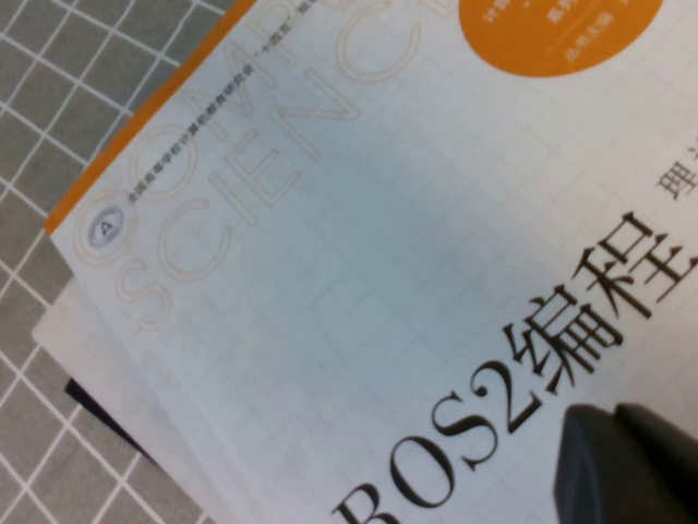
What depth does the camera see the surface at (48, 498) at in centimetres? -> 33.8 cm
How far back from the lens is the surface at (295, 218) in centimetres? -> 18.0 cm
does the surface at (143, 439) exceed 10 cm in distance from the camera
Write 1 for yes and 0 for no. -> 1
